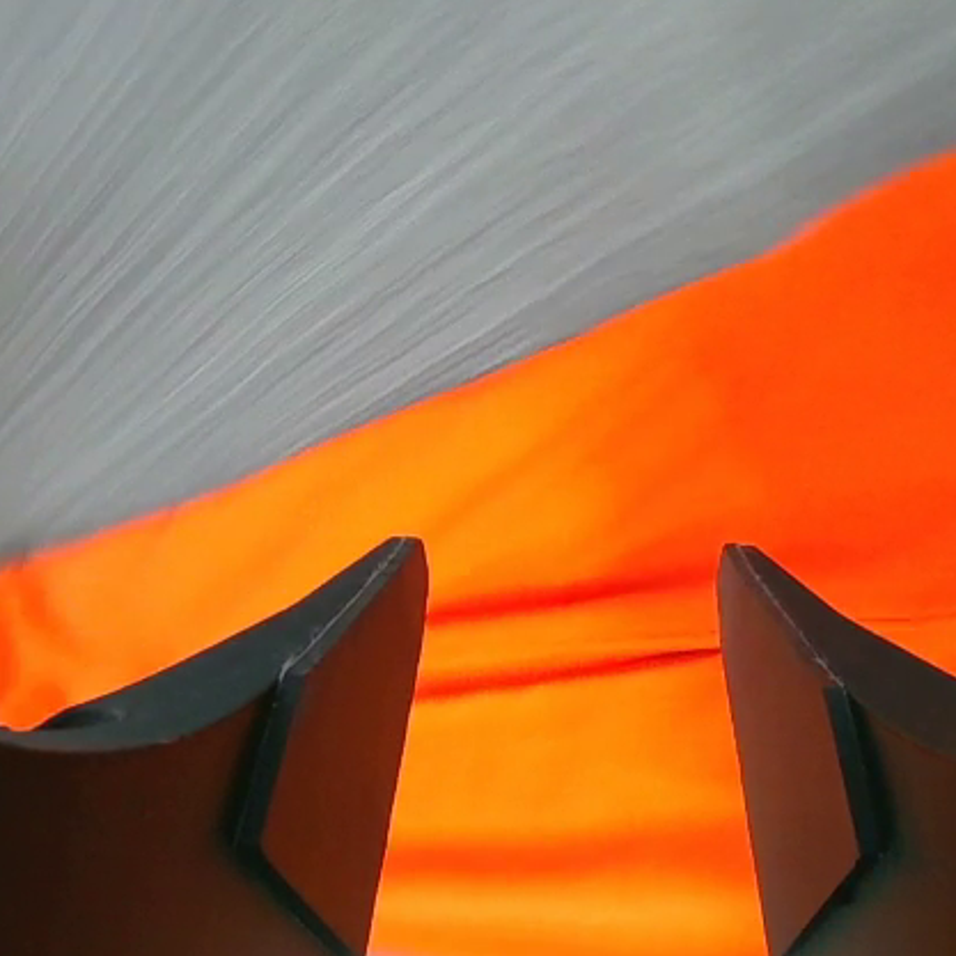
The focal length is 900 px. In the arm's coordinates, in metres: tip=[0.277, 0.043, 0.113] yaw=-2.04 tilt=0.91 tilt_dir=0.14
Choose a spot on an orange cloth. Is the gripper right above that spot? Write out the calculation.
Orange cloth: at (938, 400)
Where the gripper would land: (801, 464)
Gap right in the picture: about 0.033 m
Gap up in the picture: about 0.020 m
Picture right, in the arm's axes = (cos(yaw), sin(yaw)) = (cos(-2.04), sin(-2.04)) = (-0.452, -0.892)
Picture up, in the arm's axes = (-sin(yaw), cos(yaw)) = (0.892, -0.452)
Move = gap right * picture right + gap up * picture up = 0.033 * (-0.452, -0.892) + 0.020 * (0.892, -0.452) = (0.003, -0.038) m
Goal = tip + move = (0.277, 0.043) + (0.003, -0.038) = (0.280, 0.005) m
Distance to move = sqrt(0.003^2 + (-0.038)^2) = 0.038 m
Lined up (within 0.02 m)? 0.038 >= 0.02, so no
